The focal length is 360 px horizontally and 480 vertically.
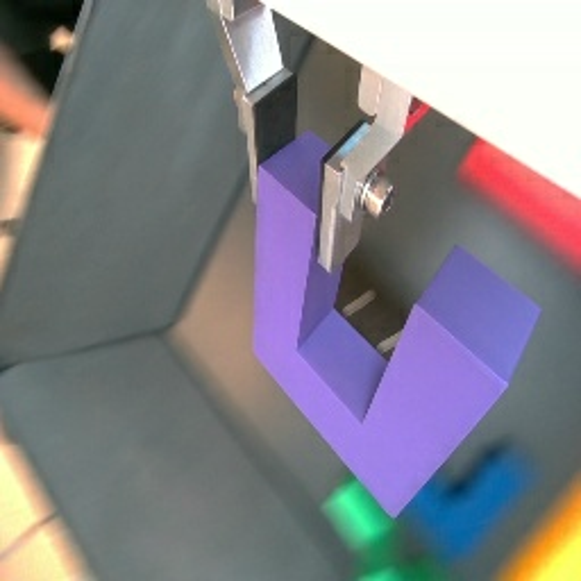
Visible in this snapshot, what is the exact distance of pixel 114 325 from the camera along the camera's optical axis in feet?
1.61

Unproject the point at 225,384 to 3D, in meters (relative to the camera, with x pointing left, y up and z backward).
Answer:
(0.081, -0.098, -0.491)

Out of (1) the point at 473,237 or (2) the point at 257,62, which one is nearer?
(2) the point at 257,62

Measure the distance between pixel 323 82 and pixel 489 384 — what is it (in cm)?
38.7

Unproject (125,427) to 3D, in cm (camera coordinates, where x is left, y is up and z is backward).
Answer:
(20.7, -13.6, -46.2)

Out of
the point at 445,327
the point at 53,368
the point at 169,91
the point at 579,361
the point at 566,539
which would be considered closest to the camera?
the point at 445,327

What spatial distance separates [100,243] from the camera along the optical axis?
448mm

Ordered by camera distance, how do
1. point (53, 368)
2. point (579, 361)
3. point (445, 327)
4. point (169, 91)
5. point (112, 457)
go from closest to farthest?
point (445, 327)
point (579, 361)
point (169, 91)
point (112, 457)
point (53, 368)

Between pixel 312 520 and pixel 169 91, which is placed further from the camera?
pixel 312 520

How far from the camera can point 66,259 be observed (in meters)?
0.44

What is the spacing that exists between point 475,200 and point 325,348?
11.12 inches

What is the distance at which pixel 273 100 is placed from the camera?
0.432 feet

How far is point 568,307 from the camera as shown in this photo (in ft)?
1.14

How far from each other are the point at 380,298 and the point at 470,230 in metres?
0.11

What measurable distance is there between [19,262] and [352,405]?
17.60 inches

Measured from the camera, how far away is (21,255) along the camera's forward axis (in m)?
0.43

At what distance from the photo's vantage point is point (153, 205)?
1.475 feet

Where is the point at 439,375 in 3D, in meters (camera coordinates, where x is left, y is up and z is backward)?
(-0.052, -0.021, -0.117)

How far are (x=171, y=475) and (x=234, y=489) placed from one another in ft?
0.27

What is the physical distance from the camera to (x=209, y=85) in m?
0.42

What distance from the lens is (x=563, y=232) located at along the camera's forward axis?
11.93 inches

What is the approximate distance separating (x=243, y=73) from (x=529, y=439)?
1.302ft

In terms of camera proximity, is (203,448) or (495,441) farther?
(203,448)
